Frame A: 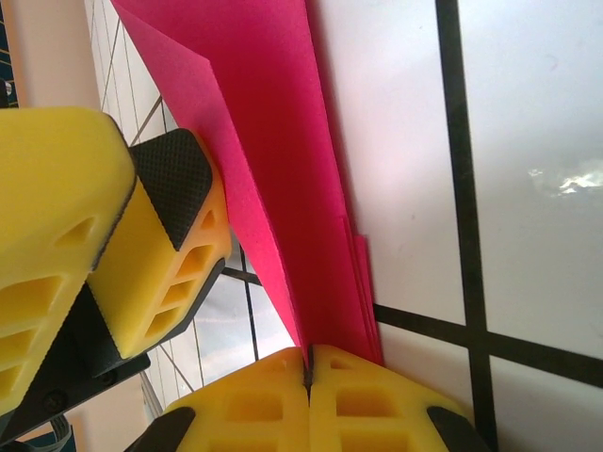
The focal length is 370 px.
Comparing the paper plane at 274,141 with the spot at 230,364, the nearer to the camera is the paper plane at 274,141.
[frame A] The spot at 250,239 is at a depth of 0.09 m.
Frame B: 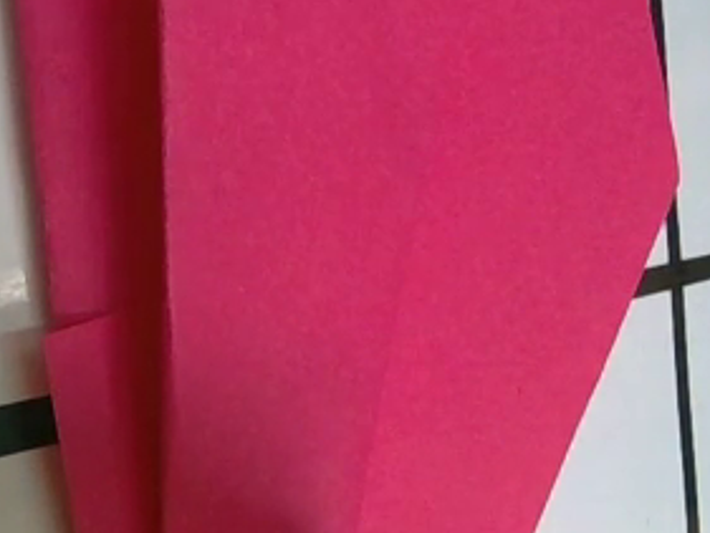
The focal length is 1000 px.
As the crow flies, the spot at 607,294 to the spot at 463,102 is 0.04 m.
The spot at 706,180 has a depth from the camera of 0.16 m.
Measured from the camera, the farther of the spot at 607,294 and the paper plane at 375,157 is the spot at 607,294.
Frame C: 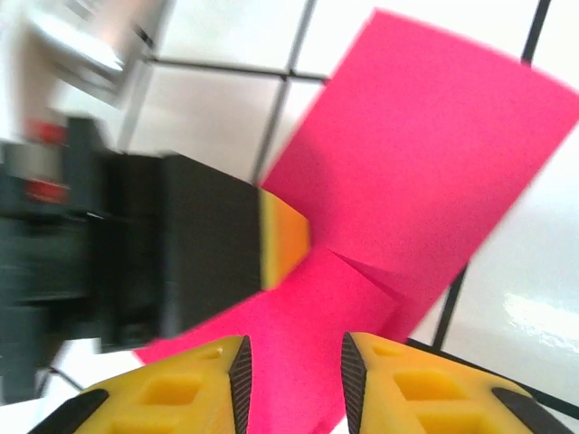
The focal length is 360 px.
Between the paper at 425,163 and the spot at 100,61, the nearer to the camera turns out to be the spot at 100,61.
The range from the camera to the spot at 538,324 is 0.12 m.
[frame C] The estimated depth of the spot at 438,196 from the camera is 0.14 m.
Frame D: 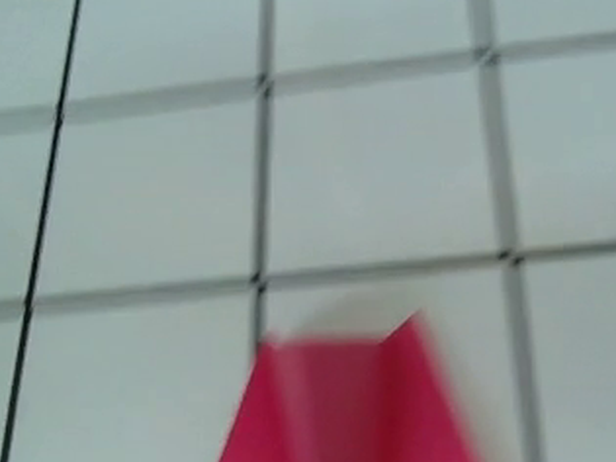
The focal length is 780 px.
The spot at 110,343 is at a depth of 0.31 m.
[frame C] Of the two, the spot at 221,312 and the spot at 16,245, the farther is the spot at 221,312.
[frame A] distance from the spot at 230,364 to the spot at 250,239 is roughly 0.11 m
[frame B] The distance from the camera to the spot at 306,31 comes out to 0.09 m.
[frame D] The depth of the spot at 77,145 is 0.37 m.
